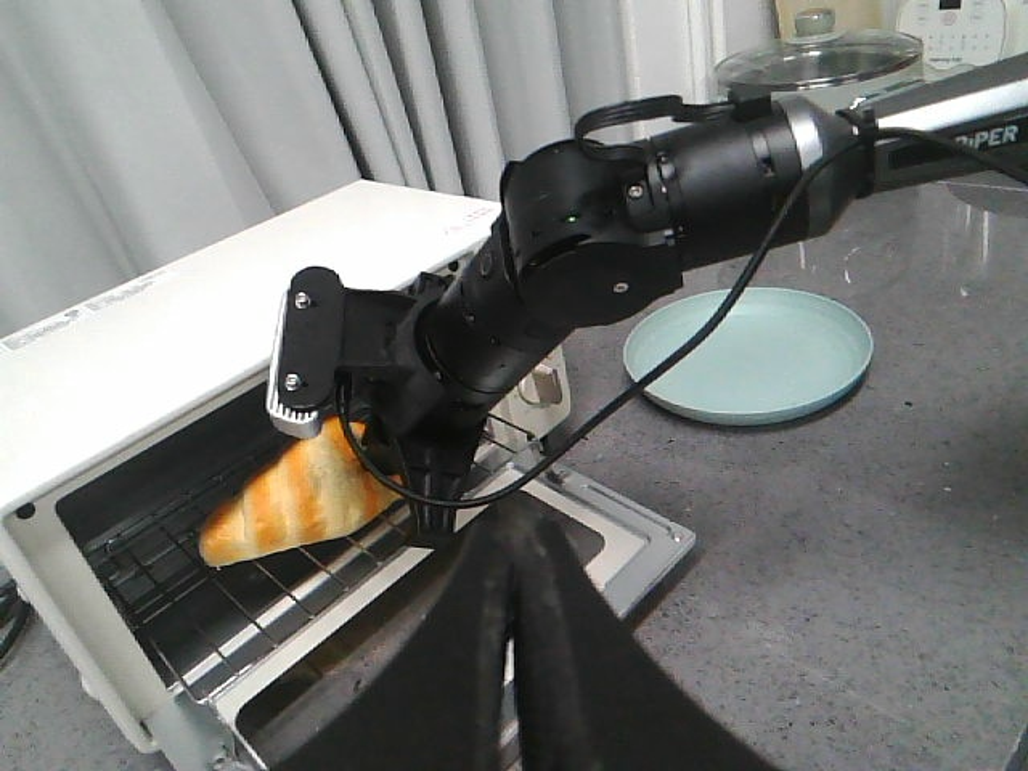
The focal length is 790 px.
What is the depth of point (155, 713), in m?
0.428
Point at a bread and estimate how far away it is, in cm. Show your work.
Location: (315, 497)
Opposite edges: (259, 474), (310, 542)
Span in pixels = sqrt((310 - 259)^2 + (542 - 474)^2) = 85 px
Physical span: about 4.8 cm
Depth = focal length * physical span / span in pixels = 790 * 4.8 / 85 = 44.6 cm
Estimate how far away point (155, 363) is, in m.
0.427
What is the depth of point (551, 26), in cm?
88.3
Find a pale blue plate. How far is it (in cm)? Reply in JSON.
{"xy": [791, 352], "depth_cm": 67.3}
